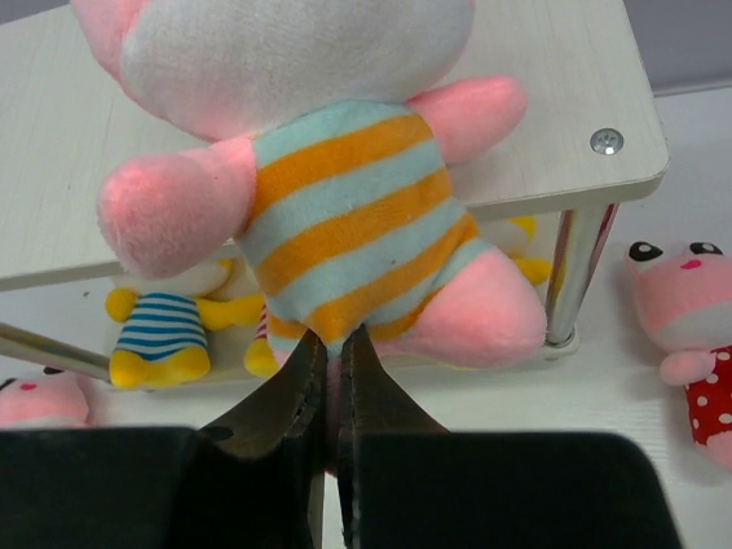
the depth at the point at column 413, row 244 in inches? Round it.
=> 6 in
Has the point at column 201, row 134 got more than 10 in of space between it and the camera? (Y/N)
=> N
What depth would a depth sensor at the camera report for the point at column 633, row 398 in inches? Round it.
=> 19 in
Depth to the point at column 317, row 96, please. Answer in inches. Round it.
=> 5 in
